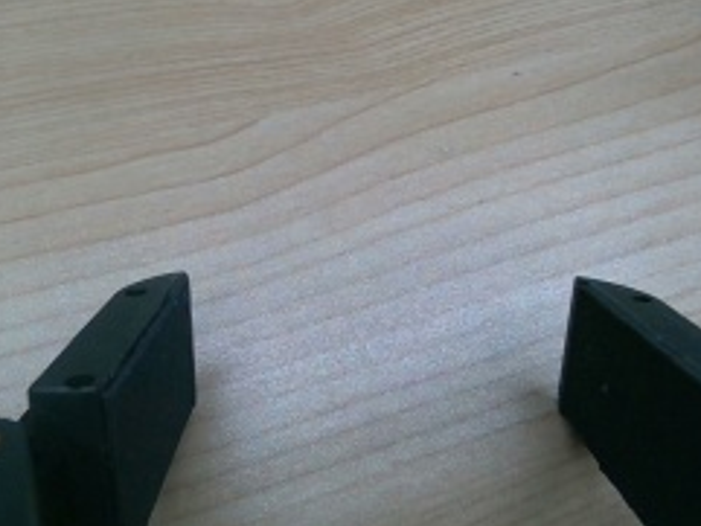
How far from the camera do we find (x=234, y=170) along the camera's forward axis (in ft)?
0.436

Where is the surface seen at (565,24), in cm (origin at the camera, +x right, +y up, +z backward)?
(5.4, 6.0, -16.2)

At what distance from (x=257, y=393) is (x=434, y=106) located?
0.078 metres

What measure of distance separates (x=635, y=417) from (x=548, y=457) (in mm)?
31

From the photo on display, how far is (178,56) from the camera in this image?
0.149 m

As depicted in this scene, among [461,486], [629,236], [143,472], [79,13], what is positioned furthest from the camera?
[79,13]

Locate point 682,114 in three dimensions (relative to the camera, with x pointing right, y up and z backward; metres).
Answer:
(0.076, 0.034, -0.148)

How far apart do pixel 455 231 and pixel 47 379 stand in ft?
0.278

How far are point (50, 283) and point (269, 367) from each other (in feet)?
0.148

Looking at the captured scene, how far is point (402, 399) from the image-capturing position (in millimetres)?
109

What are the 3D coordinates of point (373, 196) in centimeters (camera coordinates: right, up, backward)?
(0.5, 1.4, -13.1)

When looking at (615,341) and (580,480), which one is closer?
(615,341)

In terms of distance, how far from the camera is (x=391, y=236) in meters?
0.127

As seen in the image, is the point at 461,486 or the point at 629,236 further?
the point at 629,236

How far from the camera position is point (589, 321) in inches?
3.47

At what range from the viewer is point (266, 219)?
127 mm

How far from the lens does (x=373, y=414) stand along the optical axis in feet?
0.353

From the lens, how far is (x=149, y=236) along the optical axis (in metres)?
0.123

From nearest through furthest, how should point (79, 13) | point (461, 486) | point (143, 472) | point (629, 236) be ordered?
point (143, 472) < point (461, 486) < point (629, 236) < point (79, 13)

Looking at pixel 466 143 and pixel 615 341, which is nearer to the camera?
pixel 615 341

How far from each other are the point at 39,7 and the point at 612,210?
14.4 centimetres

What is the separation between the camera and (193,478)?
10.0cm

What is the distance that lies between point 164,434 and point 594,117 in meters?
0.118
